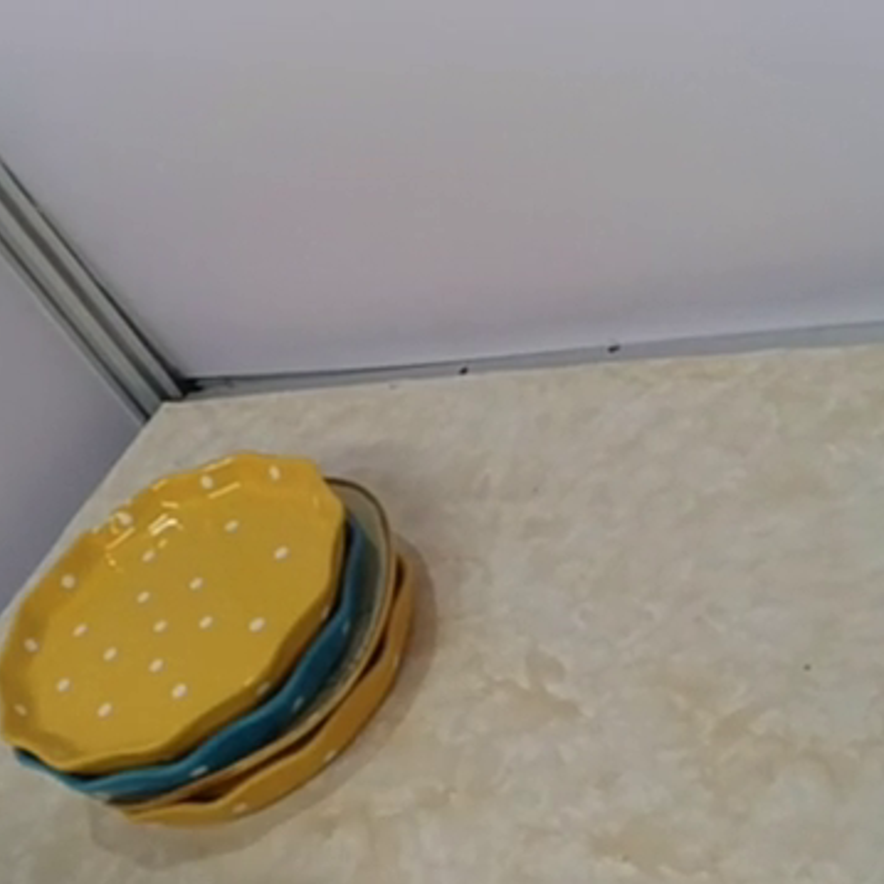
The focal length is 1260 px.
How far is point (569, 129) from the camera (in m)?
0.602
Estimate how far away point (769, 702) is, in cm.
46.1
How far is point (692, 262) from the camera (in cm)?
63.5
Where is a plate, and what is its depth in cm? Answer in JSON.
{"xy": [179, 606], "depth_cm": 60.3}
